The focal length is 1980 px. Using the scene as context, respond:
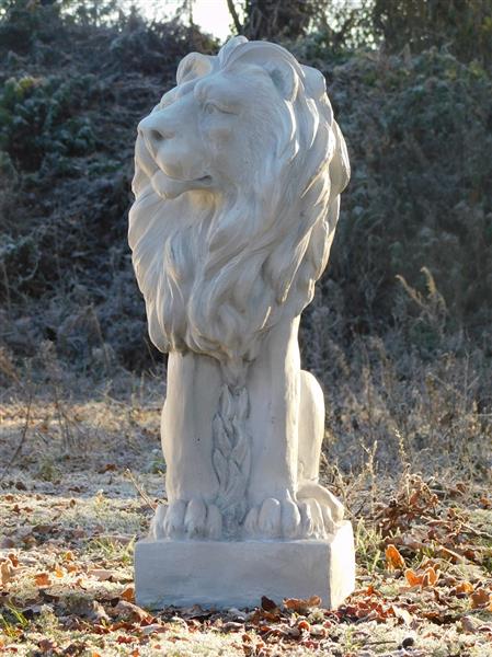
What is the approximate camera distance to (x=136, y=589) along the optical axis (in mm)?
5847

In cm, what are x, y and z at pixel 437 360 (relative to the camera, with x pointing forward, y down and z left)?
(1320, 22, -128)

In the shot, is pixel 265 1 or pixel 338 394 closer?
pixel 338 394

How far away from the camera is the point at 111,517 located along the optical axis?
8.55 meters

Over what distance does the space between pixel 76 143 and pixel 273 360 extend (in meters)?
15.1

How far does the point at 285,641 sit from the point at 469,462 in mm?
4797

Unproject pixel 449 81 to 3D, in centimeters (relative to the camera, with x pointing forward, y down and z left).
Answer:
(1765, -220, -182)

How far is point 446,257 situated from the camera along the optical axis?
1591cm

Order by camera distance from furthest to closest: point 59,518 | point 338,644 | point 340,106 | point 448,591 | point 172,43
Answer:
point 172,43 > point 340,106 > point 59,518 > point 448,591 > point 338,644

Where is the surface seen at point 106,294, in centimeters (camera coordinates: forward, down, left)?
(1869, -33, 131)

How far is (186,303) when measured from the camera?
570 cm

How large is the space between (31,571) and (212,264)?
1.60 meters

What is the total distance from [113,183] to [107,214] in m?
0.34

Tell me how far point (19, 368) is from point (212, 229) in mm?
10959

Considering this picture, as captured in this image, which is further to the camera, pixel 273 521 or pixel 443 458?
pixel 443 458

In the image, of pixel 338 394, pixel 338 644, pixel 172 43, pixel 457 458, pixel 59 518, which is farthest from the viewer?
pixel 172 43

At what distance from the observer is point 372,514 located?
798 centimetres

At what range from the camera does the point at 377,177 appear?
1726 cm

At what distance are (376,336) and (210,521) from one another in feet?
28.0

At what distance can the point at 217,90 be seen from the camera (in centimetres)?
559

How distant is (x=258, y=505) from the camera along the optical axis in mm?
5750

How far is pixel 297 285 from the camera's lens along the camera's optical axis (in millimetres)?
5837

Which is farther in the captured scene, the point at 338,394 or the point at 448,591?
the point at 338,394
